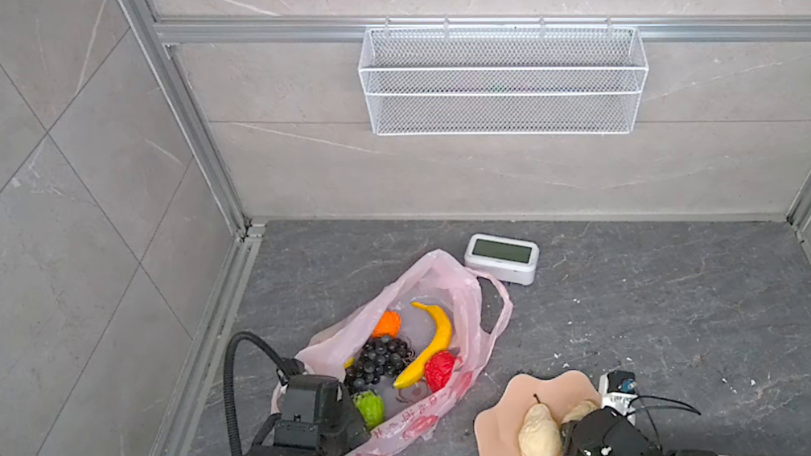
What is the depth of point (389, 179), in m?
1.199
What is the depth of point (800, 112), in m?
1.079
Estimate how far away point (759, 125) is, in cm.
109.7
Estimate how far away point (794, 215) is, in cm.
125.4
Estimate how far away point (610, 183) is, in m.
1.201
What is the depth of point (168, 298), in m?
1.012
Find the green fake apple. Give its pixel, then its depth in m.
(372, 406), 0.894 m
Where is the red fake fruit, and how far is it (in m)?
(437, 367), 0.933 m
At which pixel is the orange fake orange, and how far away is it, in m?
(389, 325), 1.006 m
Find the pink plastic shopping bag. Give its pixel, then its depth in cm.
(475, 309), 94.8 cm
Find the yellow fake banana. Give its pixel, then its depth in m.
(437, 346), 1.000 m
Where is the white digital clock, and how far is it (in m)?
(512, 260), 1.106 m
